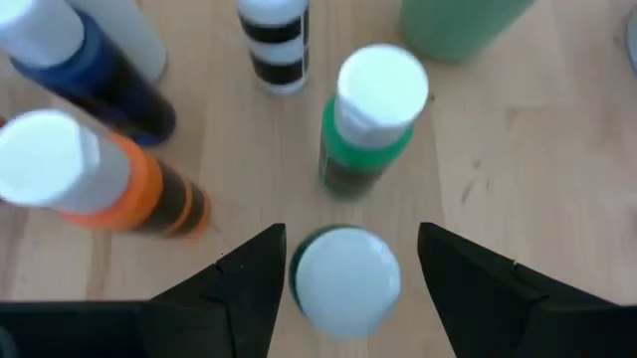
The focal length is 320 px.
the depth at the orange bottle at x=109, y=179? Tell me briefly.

Seen from the camera, the orange bottle at x=109, y=179 lies at a depth of 9.7 centimeters.

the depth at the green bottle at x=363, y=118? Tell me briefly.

Seen from the camera, the green bottle at x=363, y=118 lies at a depth of 9.1 centimeters.

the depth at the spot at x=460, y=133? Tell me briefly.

Seen from the camera, the spot at x=460, y=133 lies at a depth of 19.6 centimeters.

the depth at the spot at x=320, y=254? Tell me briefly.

Seen from the camera, the spot at x=320, y=254 lies at a depth of 8.0 centimeters.

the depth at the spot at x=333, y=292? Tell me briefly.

Seen from the camera, the spot at x=333, y=292 lies at a depth of 7.8 centimeters.

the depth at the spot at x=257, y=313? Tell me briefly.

Seen from the camera, the spot at x=257, y=313 lies at a depth of 7.5 centimeters.

